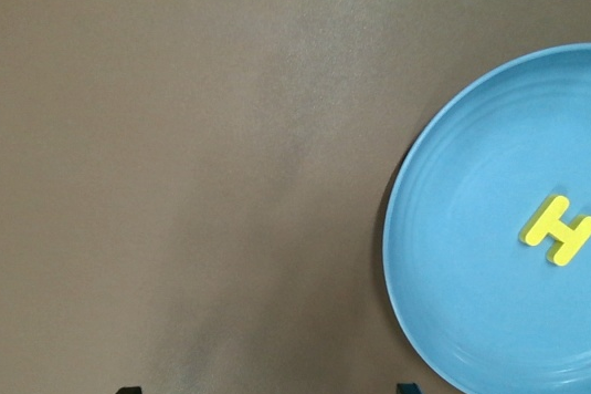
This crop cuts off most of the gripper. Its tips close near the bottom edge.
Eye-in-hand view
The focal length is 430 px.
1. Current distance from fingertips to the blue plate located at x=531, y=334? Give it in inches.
about 6.8 in
